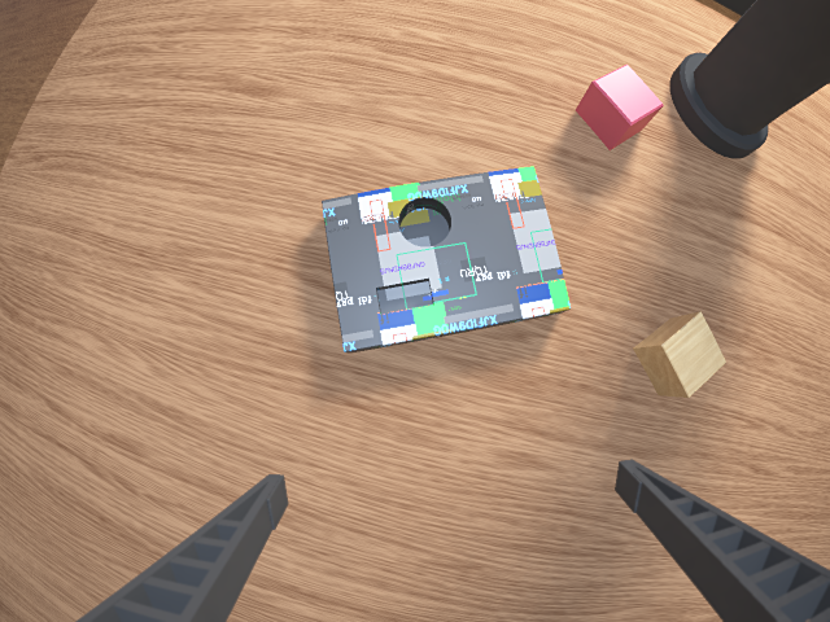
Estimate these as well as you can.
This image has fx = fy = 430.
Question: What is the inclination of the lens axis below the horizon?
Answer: Approximately 82 degrees.

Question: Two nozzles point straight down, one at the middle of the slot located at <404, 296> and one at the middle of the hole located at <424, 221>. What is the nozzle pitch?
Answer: Approximately 1.6 inches.

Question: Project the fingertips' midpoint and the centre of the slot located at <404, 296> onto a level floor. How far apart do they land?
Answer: Approximately 3.0 inches.

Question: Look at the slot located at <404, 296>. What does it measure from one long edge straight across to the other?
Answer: Approximately 0.6 inches.

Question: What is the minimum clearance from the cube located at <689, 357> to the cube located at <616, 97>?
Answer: Approximately 4.5 inches.

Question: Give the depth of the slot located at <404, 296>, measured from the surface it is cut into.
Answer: Approximately 0.3 inches.

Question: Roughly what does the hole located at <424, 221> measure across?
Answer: Approximately 1.1 inches.

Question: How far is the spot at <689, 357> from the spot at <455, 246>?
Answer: Approximately 5.6 inches.

